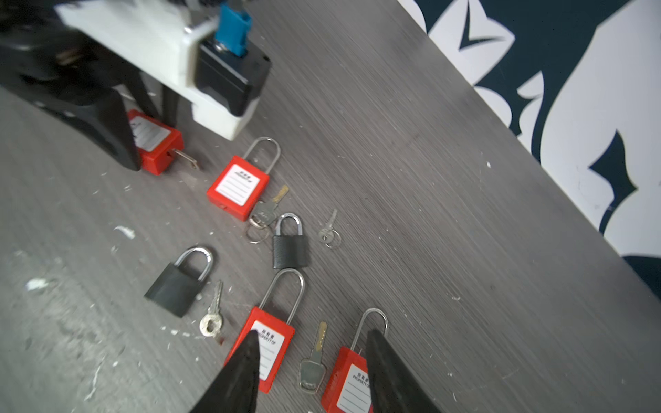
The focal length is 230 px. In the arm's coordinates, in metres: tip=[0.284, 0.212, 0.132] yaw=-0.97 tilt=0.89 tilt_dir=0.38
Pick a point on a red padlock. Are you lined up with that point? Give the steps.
Red padlock: pixel (276, 331)
Going straight down, the gripper lands at: (279, 325)
Offset right in the picture ≈ -0.002 m
Offset up in the picture ≈ -0.005 m
Picture right, in the arm's axes = (cos(yaw), sin(yaw)) = (cos(-0.97), sin(-0.97)) = (0.565, -0.825)
Picture up, in the arm's axes = (-sin(yaw), cos(yaw)) = (0.825, 0.565)
Move = offset right × picture right + offset up × picture up = -0.002 × (0.565, -0.825) + (-0.005) × (0.825, 0.565) = (-0.005, -0.001) m
New position = tip + move = (0.284, 0.212) + (-0.005, -0.001) = (0.279, 0.211) m
Distance to move = √((-0.005)² + (-0.001)²) = 0.005 m
Lined up (within 0.02 m)? 0.005 < 0.02, so yes
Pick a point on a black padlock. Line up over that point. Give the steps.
Black padlock: pixel (173, 291)
Going straight down, the gripper lands at: (279, 325)
Offset right in the picture ≈ -0.083 m
Offset up in the picture ≈ 0.024 m
Picture right, in the arm's axes = (cos(yaw), sin(yaw)) = (cos(-0.97), sin(-0.97)) = (0.565, -0.825)
Picture up, in the arm's axes = (-sin(yaw), cos(yaw)) = (0.825, 0.565)
Move = offset right × picture right + offset up × picture up = -0.083 × (0.565, -0.825) + 0.024 × (0.825, 0.565) = (-0.027, 0.082) m
New position = tip + move = (0.284, 0.212) + (-0.027, 0.082) = (0.257, 0.294) m
Distance to move = √((-0.027)² + 0.082²) = 0.086 m
Lined up before the move (within 0.02 m)? 0.086 ≥ 0.02, so no
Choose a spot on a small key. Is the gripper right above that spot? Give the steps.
Small key: pixel (313, 370)
Going straight down, the gripper lands at: (279, 325)
Offset right in the picture ≈ 0.034 m
Offset up in the picture ≈ -0.035 m
Picture right, in the arm's axes = (cos(yaw), sin(yaw)) = (cos(-0.97), sin(-0.97)) = (0.565, -0.825)
Picture up, in the arm's axes = (-sin(yaw), cos(yaw)) = (0.825, 0.565)
Move = offset right × picture right + offset up × picture up = 0.034 × (0.565, -0.825) + (-0.035) × (0.825, 0.565) = (-0.010, -0.048) m
New position = tip + move = (0.284, 0.212) + (-0.010, -0.048) = (0.274, 0.164) m
Distance to move = √((-0.010)² + (-0.048)²) = 0.049 m
Lined up (within 0.02 m)? 0.049 ≥ 0.02, so no
